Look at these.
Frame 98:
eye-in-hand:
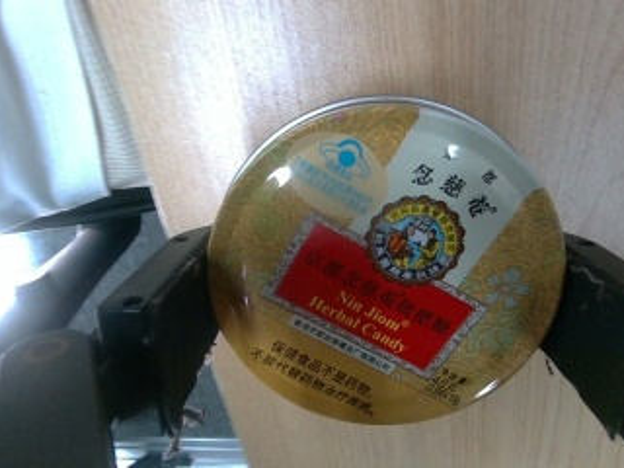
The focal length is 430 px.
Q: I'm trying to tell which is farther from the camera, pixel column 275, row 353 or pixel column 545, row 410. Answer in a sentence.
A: Pixel column 545, row 410 is further away.
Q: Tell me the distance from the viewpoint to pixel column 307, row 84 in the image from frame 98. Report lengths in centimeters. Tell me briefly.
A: Roughly 10.8 cm from the viewpoint.
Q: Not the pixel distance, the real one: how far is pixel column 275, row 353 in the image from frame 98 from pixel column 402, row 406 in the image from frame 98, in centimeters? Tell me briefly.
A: About 2.8 cm, straight-line.
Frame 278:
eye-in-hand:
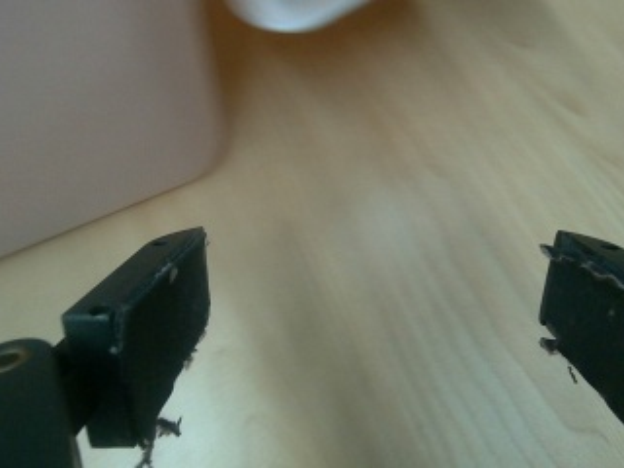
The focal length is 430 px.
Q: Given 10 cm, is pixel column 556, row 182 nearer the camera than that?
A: No.
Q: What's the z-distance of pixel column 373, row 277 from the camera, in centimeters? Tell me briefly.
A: Maybe 19.4 cm.
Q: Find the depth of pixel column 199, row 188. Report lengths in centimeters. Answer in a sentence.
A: It's about 20.3 cm away.
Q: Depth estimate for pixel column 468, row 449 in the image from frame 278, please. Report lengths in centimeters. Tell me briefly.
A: Around 17.5 cm.
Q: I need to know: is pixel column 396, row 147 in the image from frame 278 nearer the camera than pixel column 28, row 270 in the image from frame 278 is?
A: No.
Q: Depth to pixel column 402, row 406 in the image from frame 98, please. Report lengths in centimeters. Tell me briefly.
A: 8.6 cm or so.
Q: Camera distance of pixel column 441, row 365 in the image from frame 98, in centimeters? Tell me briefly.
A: 8.3 cm or so.
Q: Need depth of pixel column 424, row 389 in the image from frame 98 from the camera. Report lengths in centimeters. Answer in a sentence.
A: That's 8.4 cm.
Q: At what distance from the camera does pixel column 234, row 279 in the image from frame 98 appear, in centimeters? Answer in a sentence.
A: The depth is 8.2 cm.
